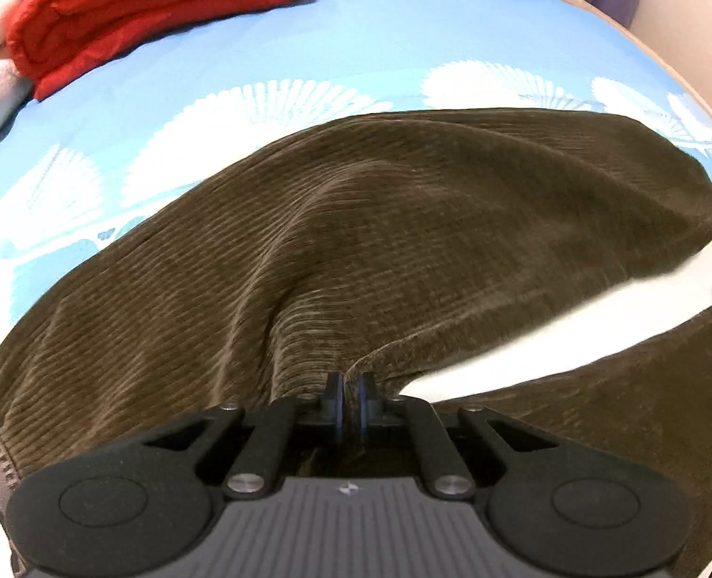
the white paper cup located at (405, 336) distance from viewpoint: not in this picture
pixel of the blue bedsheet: (277, 47)
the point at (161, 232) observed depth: 21.9 cm
